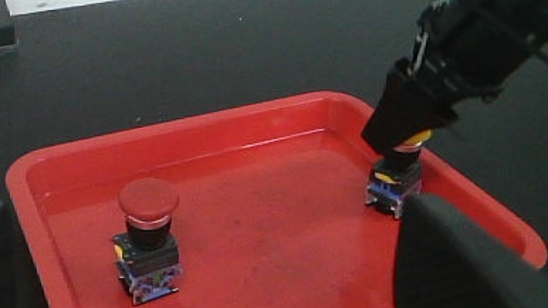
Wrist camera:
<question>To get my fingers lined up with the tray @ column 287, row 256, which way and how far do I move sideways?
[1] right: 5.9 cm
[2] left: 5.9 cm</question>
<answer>1</answer>
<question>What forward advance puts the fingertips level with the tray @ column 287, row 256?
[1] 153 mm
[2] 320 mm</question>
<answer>2</answer>
